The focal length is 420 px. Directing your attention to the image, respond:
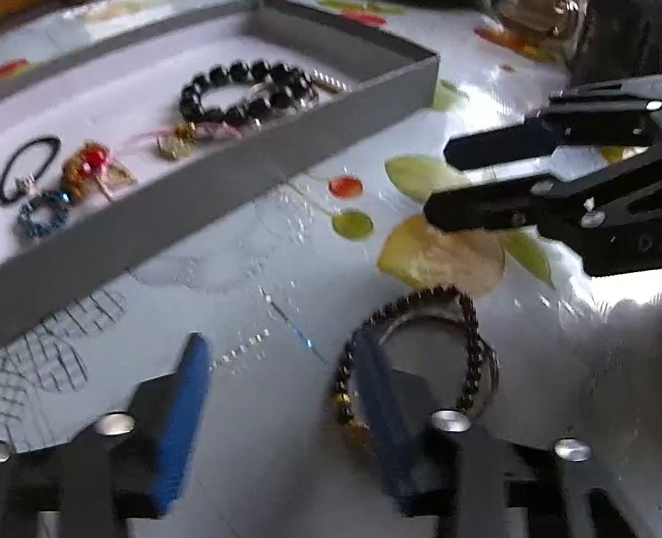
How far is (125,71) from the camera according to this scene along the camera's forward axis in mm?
274

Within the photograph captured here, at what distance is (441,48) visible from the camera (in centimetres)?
34.9

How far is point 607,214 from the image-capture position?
107 mm

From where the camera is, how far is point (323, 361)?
0.148m

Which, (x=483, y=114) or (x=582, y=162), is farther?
(x=483, y=114)

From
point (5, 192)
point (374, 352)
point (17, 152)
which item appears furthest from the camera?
point (17, 152)

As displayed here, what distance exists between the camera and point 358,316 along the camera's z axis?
0.161 metres

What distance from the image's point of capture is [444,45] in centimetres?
35.7

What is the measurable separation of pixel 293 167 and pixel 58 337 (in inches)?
5.26

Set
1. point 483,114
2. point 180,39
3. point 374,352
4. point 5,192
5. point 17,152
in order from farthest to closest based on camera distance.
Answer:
point 180,39, point 483,114, point 17,152, point 5,192, point 374,352

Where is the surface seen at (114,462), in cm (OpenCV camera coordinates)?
(-3.8, 3.6, 6.4)

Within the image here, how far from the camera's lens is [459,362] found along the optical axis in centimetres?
15.0

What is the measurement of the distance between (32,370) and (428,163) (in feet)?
0.712

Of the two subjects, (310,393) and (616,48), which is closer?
(310,393)

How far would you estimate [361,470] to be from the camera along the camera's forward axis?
12.4cm

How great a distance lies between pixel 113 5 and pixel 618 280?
61.1cm

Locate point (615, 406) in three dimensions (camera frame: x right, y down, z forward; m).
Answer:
(0.117, 0.057, 0.139)

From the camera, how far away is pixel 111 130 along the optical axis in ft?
0.751

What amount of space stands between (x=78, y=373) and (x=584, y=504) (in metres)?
0.157

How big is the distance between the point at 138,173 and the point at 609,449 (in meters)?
0.254

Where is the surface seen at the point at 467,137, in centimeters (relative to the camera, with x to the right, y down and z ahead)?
(6.7, -6.2, 19.2)

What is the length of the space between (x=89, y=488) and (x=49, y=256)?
0.340 feet

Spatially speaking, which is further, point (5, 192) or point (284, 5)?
point (284, 5)
